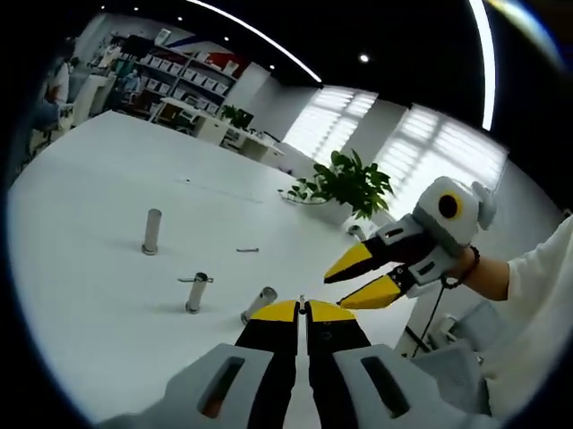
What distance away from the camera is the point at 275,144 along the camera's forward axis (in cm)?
431.3

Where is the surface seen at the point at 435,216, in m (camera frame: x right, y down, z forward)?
(0.137, -0.001, 0.155)

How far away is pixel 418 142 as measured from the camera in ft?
7.382

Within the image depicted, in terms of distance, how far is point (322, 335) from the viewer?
6.9cm

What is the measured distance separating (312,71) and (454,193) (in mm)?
4642

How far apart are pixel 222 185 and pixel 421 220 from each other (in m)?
0.537

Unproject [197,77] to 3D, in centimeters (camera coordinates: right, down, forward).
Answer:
(-257.6, -355.4, 327.3)

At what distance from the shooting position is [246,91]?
437.5 cm

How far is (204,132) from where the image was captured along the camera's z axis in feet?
8.063

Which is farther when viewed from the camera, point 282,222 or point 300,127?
point 300,127

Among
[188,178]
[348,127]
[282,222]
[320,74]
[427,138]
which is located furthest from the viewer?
[320,74]

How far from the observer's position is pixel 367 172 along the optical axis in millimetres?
868

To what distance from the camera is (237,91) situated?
13.860 ft

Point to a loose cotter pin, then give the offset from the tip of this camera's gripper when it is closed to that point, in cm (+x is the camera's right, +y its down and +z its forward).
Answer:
[248,250], offset (-10.3, 0.6, 24.3)

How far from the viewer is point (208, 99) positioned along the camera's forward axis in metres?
3.839

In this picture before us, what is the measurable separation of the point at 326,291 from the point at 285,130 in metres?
4.741

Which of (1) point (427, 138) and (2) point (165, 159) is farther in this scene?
(1) point (427, 138)

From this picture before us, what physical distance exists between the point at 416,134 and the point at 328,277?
10.060 feet
